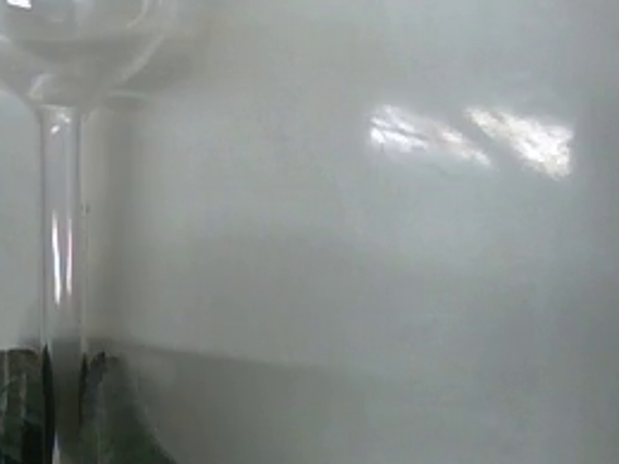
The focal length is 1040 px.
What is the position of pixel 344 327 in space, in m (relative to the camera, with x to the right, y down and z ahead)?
(0.004, 0.013, 0.148)

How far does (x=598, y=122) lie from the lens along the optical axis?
5.75 inches

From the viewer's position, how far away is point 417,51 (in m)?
0.144

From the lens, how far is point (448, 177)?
0.479ft

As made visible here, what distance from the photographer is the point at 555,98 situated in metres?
0.145

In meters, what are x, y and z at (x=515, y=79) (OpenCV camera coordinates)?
(0.026, -0.020, 0.145)

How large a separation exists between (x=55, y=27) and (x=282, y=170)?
0.119 feet

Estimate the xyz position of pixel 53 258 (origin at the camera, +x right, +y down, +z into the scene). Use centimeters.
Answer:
(-3.6, 0.4, 14.0)

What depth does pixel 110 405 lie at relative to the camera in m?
0.115

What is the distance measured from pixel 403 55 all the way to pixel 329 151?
16mm

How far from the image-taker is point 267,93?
143 mm

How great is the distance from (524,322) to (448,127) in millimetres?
29

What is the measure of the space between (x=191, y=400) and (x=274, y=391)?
0.012m

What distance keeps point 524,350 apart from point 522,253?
14 millimetres

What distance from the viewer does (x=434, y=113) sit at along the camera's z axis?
0.475 ft

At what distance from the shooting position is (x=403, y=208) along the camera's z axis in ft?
0.480

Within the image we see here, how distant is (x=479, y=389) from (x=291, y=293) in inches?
1.14

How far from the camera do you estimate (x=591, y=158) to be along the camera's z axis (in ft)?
0.481
